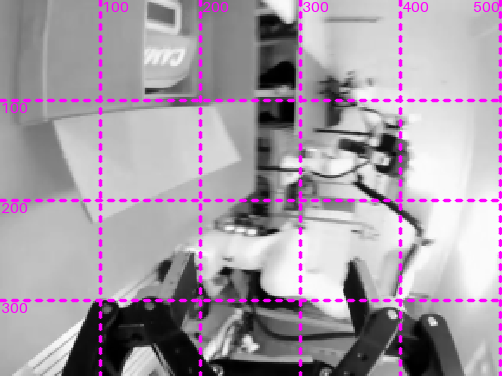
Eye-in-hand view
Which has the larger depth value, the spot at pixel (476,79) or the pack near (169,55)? The spot at pixel (476,79) sits farther back.
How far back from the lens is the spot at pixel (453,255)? Depth: 2.66 metres.
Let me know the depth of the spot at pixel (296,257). Approximately 0.83 metres.
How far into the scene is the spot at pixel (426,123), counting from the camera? Approximately 2.59 metres.
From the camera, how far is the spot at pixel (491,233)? That's 1.91 metres.
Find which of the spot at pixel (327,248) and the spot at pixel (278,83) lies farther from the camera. The spot at pixel (278,83) lies farther out.
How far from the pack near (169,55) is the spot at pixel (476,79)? I get 3.20 metres.
